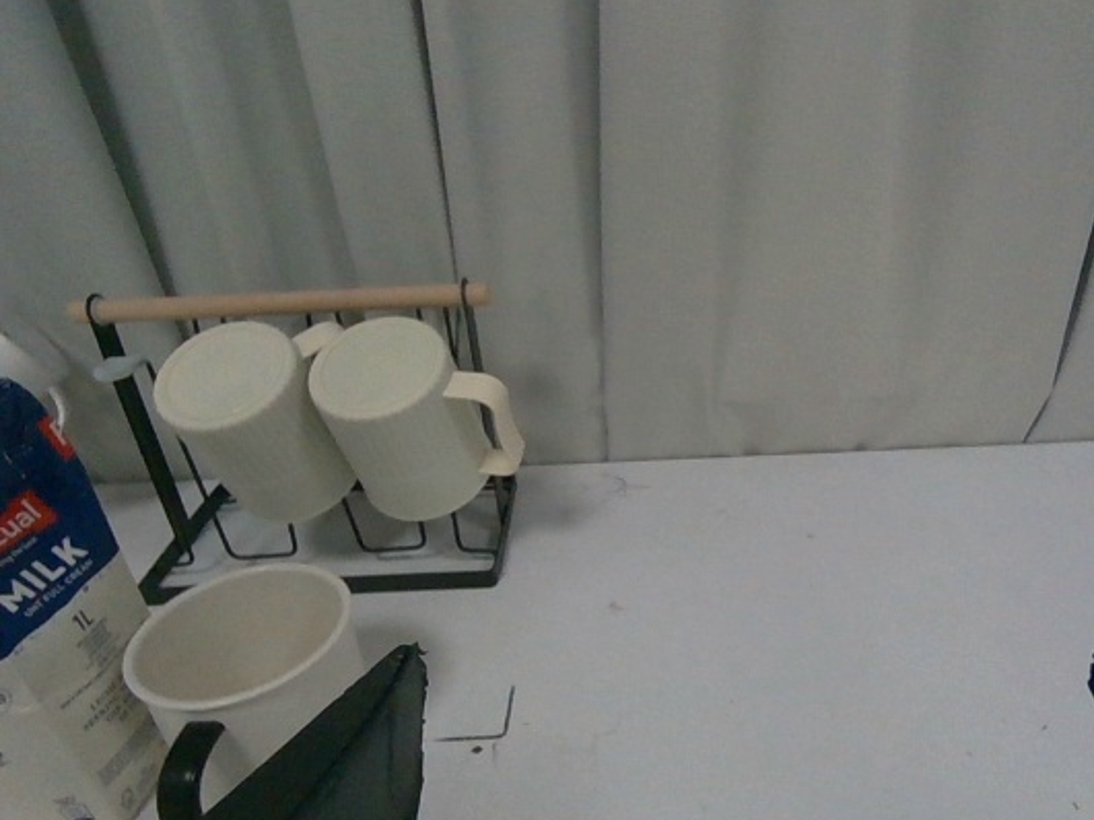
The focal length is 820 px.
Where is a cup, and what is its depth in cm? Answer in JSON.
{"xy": [396, 404], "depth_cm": 42.5}
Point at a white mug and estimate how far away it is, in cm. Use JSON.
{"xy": [254, 650], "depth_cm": 41.7}
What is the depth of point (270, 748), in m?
0.347
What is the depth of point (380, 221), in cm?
51.9
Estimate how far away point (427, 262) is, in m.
0.538
